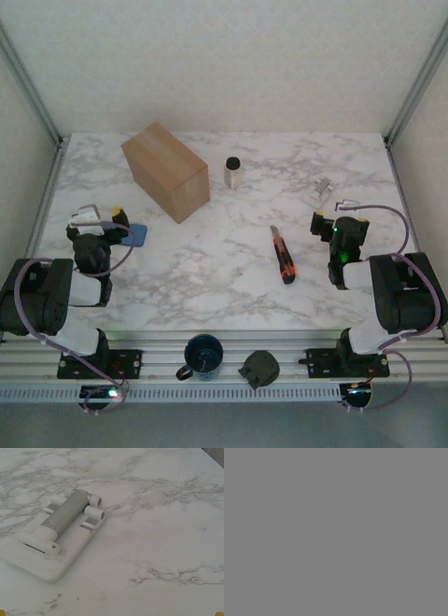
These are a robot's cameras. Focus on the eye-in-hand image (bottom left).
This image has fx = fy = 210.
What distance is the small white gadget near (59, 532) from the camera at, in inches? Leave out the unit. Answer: 7.8
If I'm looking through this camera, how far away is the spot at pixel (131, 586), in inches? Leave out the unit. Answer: 7.2
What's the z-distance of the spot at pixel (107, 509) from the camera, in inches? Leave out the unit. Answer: 10.1
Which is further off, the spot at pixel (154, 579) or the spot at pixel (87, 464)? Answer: spot at pixel (87, 464)
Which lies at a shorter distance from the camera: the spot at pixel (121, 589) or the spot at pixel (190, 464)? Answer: spot at pixel (121, 589)
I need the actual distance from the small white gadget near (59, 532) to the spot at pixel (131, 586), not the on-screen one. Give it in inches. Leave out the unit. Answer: 3.3
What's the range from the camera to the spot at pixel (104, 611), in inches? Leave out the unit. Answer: 6.5
